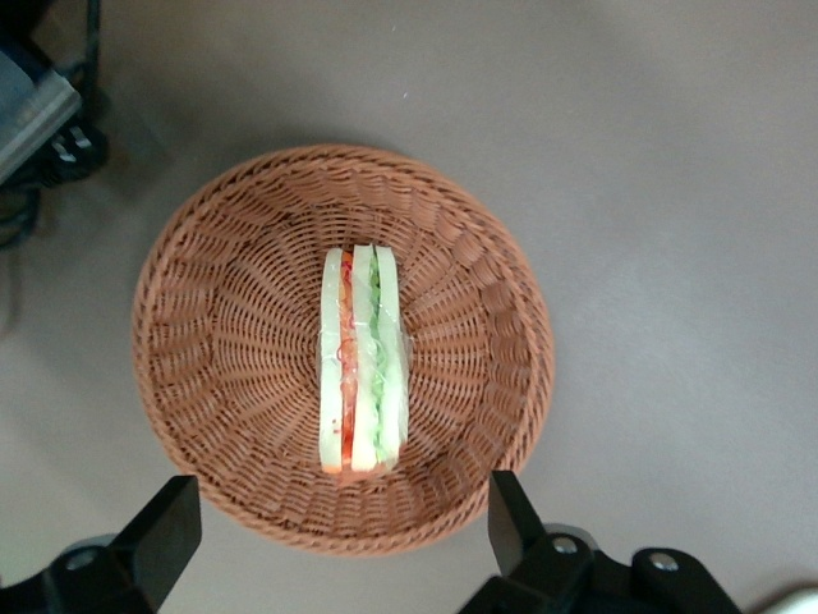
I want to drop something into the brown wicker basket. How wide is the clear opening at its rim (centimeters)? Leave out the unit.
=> 27.0
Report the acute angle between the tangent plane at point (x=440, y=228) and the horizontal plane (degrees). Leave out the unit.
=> 59
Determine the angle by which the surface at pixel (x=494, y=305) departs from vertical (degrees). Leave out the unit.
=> 28
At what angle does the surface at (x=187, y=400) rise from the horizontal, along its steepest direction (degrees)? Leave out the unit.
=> 55
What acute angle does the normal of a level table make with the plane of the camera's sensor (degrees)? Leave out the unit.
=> 77
